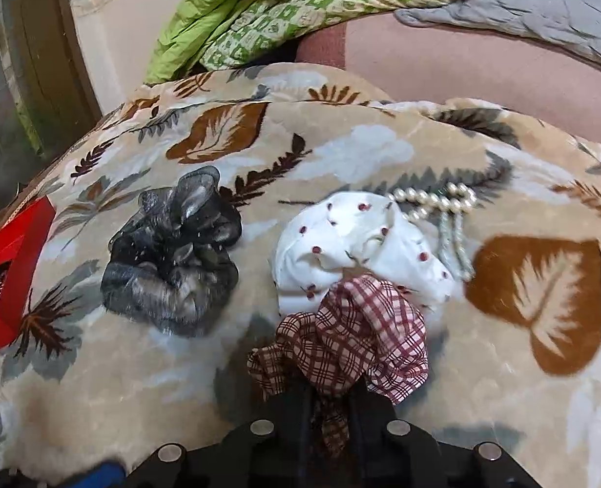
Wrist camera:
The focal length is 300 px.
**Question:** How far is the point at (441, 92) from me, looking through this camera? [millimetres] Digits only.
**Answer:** 374

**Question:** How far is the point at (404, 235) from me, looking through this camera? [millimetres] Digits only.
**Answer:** 112

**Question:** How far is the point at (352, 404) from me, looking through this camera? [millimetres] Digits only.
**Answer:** 85

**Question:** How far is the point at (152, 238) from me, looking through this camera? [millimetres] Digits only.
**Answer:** 171

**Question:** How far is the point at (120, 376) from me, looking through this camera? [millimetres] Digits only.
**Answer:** 146

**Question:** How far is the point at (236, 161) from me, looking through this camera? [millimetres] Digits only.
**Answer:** 316

